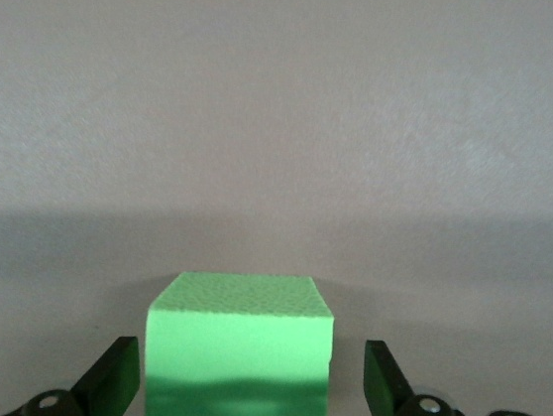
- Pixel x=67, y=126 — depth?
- 172 mm.
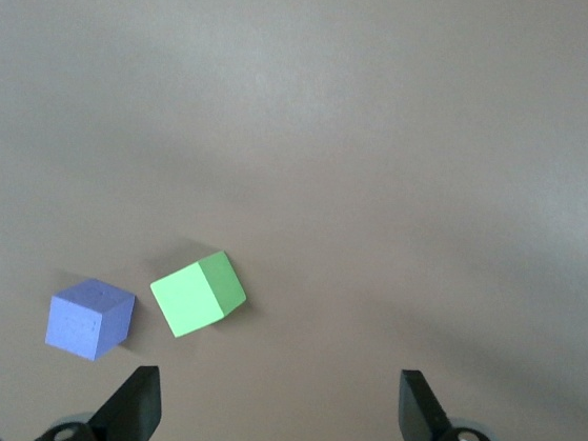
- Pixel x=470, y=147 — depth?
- 374 mm.
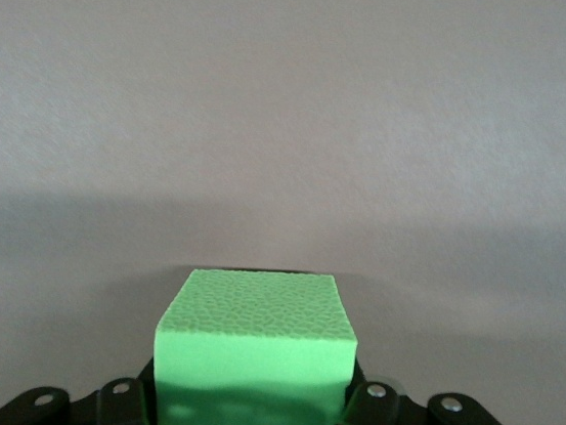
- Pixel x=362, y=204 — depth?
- 187 mm.
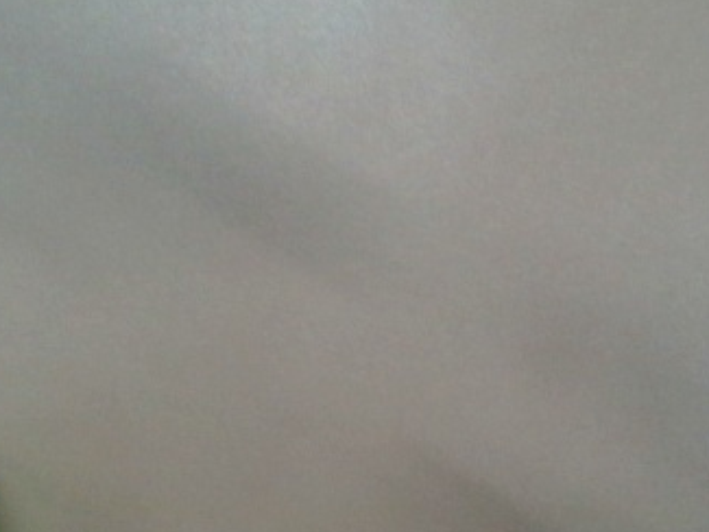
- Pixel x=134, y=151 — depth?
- 323 mm.
